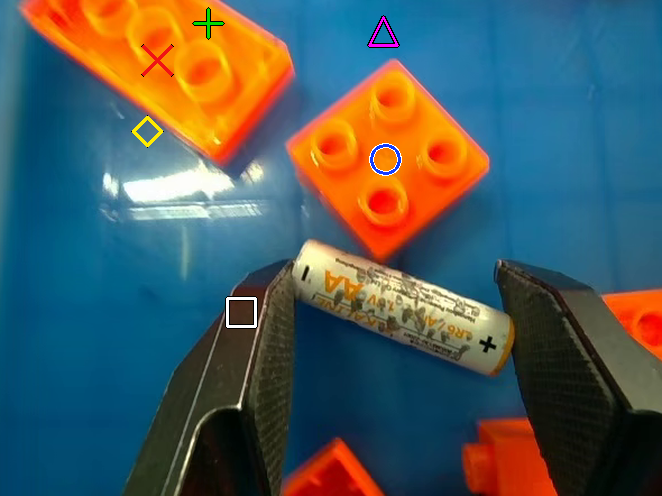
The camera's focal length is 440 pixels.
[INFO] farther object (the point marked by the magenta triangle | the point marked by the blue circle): the point marked by the magenta triangle
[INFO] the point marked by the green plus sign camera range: 100 mm
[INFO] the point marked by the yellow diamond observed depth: 111 mm
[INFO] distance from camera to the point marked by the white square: 78 mm
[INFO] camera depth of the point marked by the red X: 98 mm
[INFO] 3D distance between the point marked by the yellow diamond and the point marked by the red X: 20 mm
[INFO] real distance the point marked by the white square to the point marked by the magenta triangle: 85 mm
